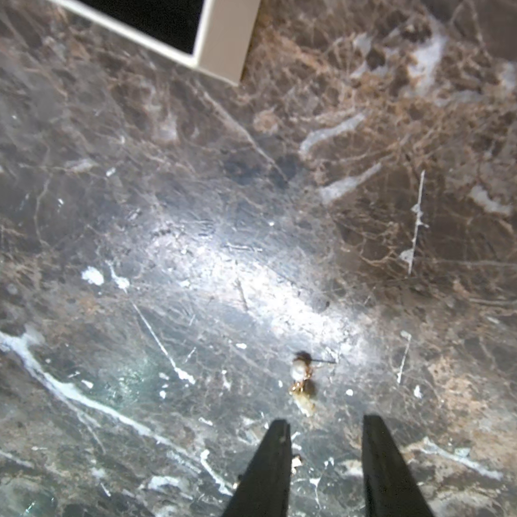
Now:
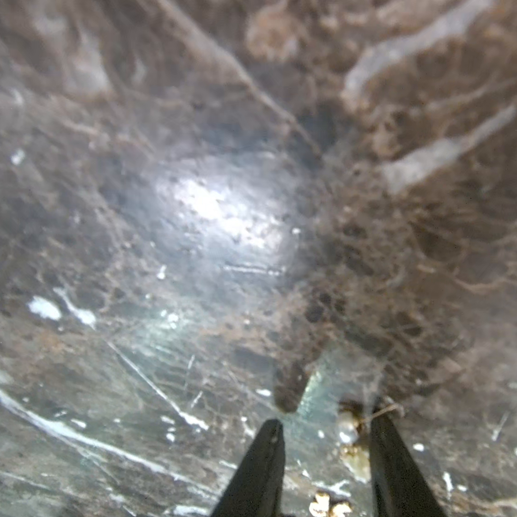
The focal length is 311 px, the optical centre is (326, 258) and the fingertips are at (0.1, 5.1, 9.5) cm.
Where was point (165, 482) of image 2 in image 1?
[147, 447]
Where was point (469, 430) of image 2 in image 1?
[382, 374]
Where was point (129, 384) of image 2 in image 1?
[140, 342]
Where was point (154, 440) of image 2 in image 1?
[147, 398]
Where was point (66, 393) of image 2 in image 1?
[86, 352]
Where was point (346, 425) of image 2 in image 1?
[298, 374]
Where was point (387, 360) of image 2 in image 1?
[325, 315]
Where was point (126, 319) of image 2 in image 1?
[152, 284]
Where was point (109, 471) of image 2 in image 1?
[99, 439]
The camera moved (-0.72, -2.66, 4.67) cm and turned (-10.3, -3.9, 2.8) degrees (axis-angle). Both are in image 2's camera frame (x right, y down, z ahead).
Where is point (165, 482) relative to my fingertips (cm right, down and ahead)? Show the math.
Match in image 1: (147, 447)
Lens distortion: small
With the camera's turn undone = (147, 447) rotated by (10.3, 3.9, -2.8) degrees = (195, 379)
Parallax in y = 379 - 482 = -103 px
Pixels from centre = 379 - 258 = 121 px
Depth = (focal length * move down - pixels from centre * move ahead) / parallax = (311 * (-2.66) - 121 * 4.67) / (-103) = (-827.26 - 565.07) / (-103) = -1392.33 / (-103) = 13.5 cm
Right of the camera ~ -7.0 cm
Down from the camera ~ 9.1 cm
Offset = (right, down, depth) - fingertips = (-7.0, 9.1, 13.5) - (0.1, 5.1, 9.5) = (-7.1, 4.0, 4.0) cm
Between the fingers? no
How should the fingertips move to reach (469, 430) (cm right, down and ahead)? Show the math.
Match in image 1: (382, 374)
Lens distortion: small
With the camera's turn undone = (382, 374) rotated by (10.3, 3.9, -2.8) degrees = (405, 312)
Parallax in y = 312 - 430 = -118 px
Pixels from centre = 312 - 258 = 54 px
Depth = (focal length * move down - pixels from centre * move ahead) / parallax = (311 * (-2.66) - 54 * 4.67) / (-118) = (-827.26 - 252.18) / (-118) = -1079.44 / (-118) = 9.1 cm
Right of the camera ~ 4.2 cm
Down from the camera ~ 4.7 cm
Offset = (right, down, depth) - fingertips = (4.2, 4.7, 9.1) - (0.1, 5.1, 9.5) = (4.1, -0.4, -0.4) cm
Between the fingers? maybe
